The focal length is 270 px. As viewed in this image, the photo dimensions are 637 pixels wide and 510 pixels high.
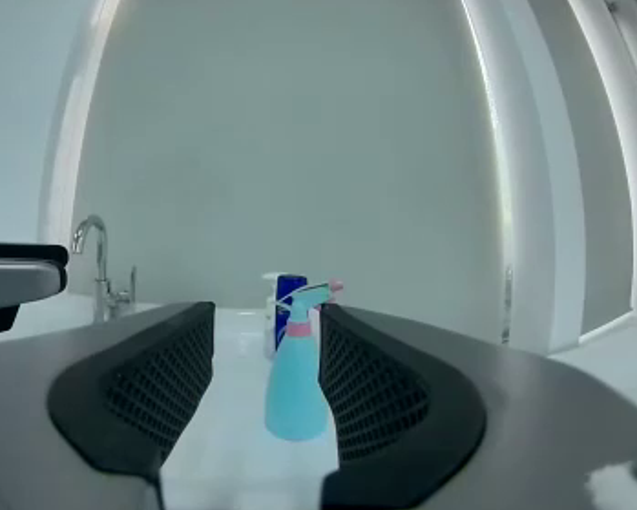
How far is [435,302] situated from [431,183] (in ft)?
1.273

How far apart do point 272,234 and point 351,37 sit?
0.748 meters

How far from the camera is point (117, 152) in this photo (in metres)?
0.678

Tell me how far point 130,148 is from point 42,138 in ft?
0.890

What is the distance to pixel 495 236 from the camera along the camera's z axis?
0.964 metres

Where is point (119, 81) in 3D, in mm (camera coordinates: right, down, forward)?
(-663, -553, 644)

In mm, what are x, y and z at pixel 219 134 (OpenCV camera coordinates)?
(-295, -357, 739)

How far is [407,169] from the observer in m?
0.872

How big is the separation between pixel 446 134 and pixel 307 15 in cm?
66.0

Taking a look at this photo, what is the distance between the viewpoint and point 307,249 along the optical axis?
0.829 meters

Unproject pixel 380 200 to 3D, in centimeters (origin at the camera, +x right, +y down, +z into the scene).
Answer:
(19.7, -16.5, 86.2)

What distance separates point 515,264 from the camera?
3.194 ft

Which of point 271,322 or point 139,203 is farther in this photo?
point 139,203

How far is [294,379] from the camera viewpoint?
1.075ft

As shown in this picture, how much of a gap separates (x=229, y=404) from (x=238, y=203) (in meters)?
0.531

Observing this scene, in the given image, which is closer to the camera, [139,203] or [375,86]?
[139,203]

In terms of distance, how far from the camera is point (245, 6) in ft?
2.289

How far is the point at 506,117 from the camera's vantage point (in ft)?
2.919

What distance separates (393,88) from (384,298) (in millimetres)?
696

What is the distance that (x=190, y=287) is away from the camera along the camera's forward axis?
2.534 ft
